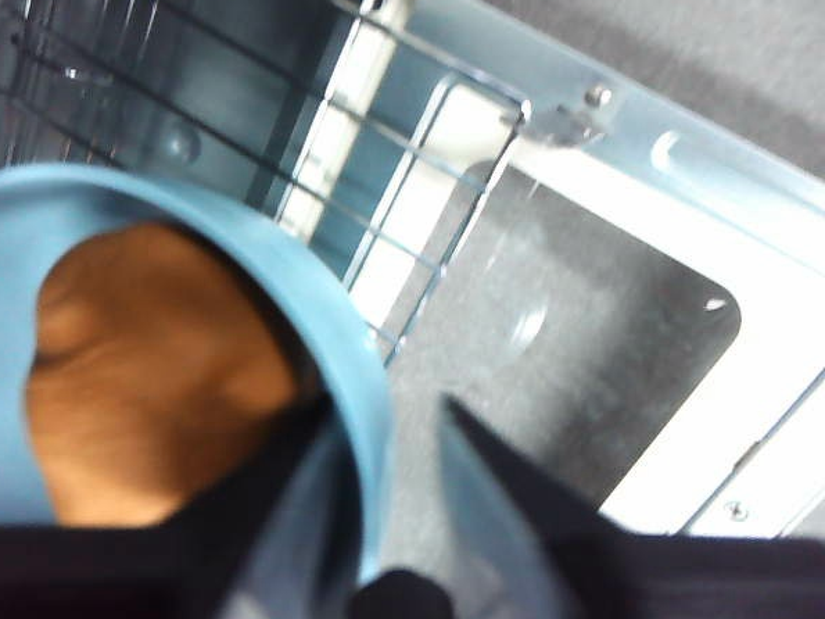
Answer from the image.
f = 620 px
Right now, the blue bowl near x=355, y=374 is 2 centimeters from the gripper tips.
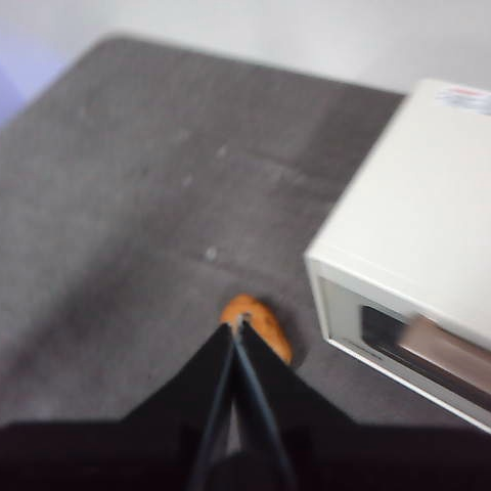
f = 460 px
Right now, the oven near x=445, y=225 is 24 centimeters from the gripper tips.
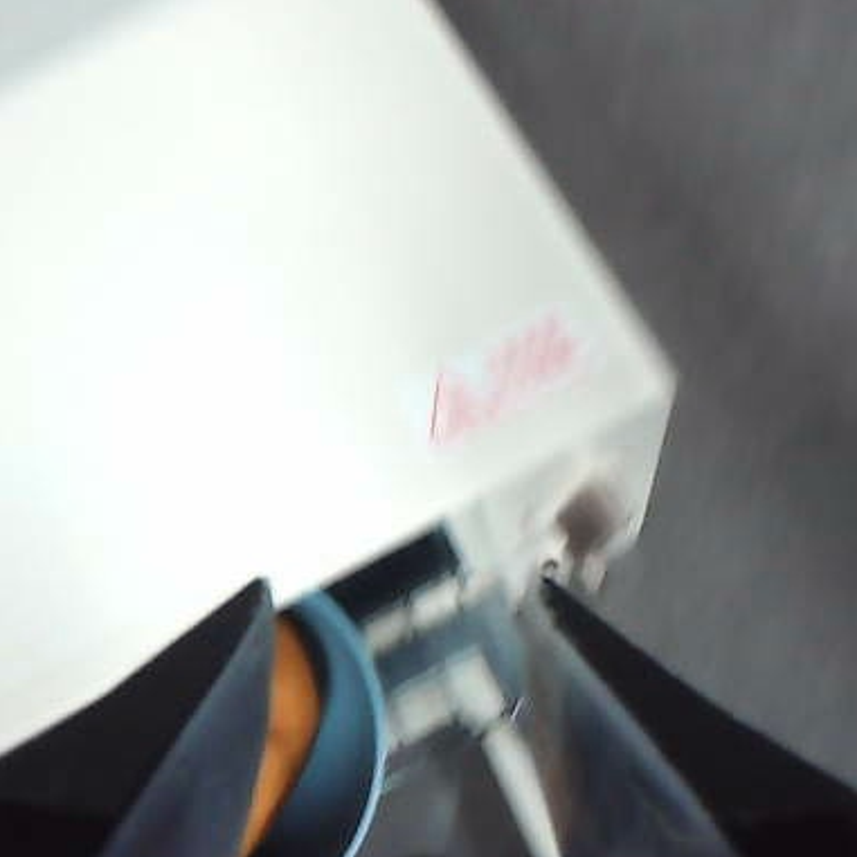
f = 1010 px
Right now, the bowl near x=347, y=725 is 24 centimeters from the gripper tips.
